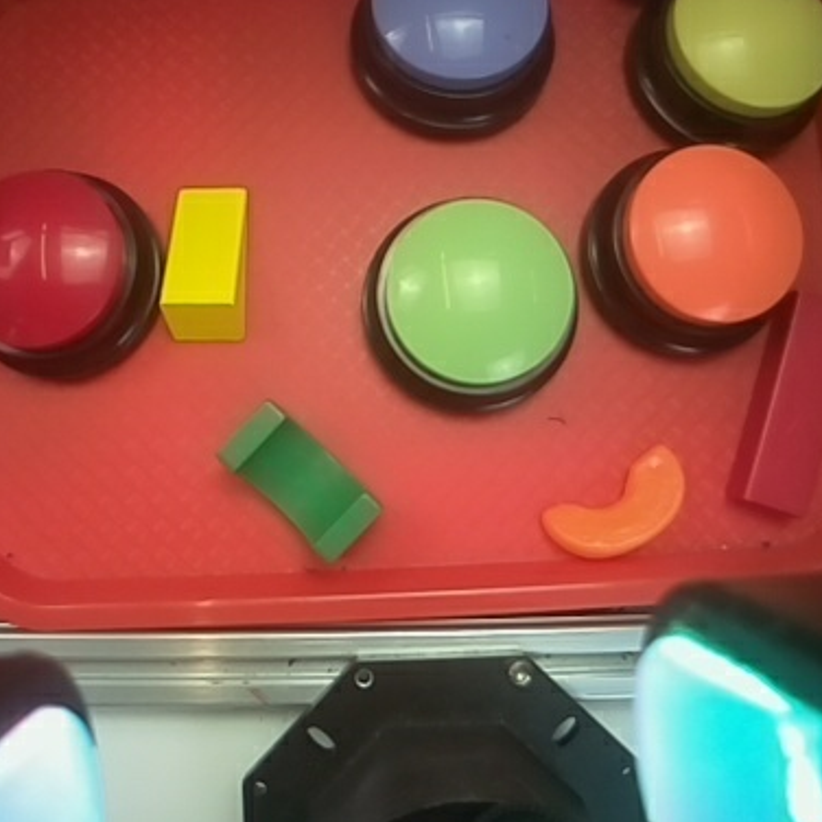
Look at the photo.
Could you tell me how long the green block is in the real world in metres? Lengthwise, the green block comes in at around 0.061 m.
Width across the green block, please. [metres] To fit around the green block, the fingers should spread 0.029 m.
Not the pixel distance, the real one: how far is the whole tray at [147, 81] from the green block at [298, 479] in metres? The estimated distance from the green block to the whole tray is 0.185 m.
